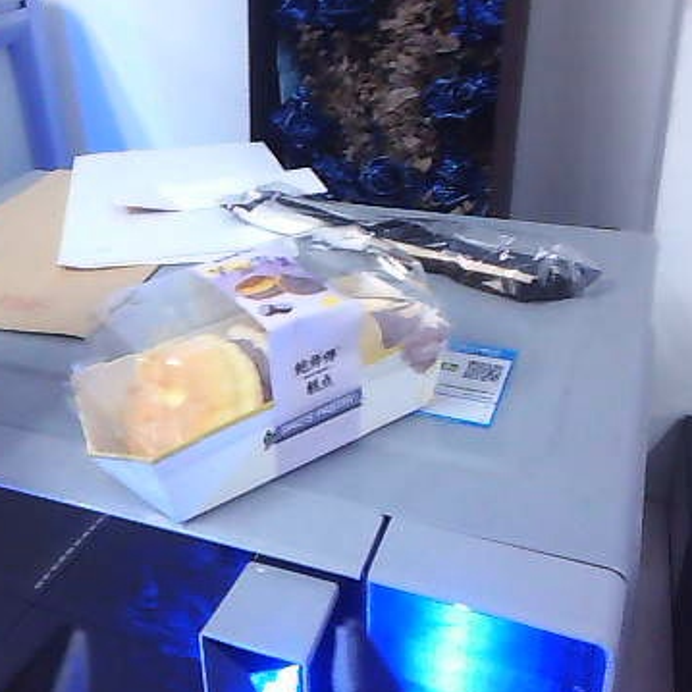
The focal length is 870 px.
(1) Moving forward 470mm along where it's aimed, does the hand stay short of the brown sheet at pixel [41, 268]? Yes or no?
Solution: no
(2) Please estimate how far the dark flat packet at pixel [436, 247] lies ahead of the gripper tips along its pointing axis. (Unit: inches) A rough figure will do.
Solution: around 14in
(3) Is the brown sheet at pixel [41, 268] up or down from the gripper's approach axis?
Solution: down
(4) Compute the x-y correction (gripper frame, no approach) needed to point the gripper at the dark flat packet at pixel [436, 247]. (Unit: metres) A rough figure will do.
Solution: 0.08m right / 0.16m down
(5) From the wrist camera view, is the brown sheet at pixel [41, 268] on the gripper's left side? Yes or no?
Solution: yes
